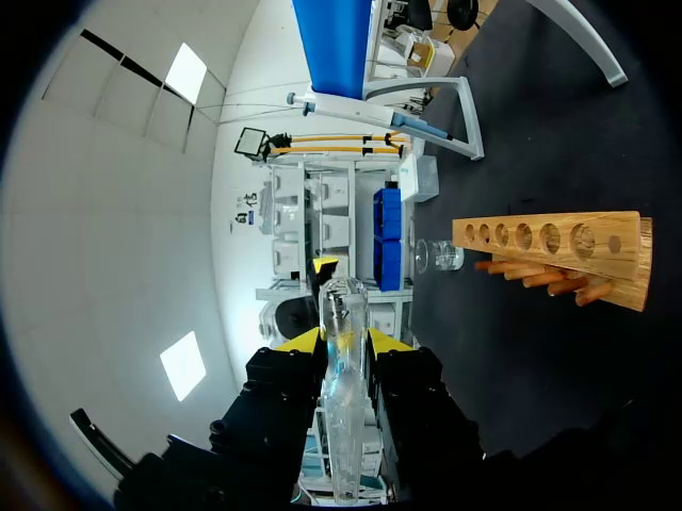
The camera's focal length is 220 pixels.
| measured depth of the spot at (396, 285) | 183.0 cm |
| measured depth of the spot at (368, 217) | 237.7 cm |
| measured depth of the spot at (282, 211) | 185.9 cm |
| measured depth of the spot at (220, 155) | 230.6 cm |
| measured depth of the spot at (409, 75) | 209.3 cm |
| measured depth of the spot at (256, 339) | 253.1 cm |
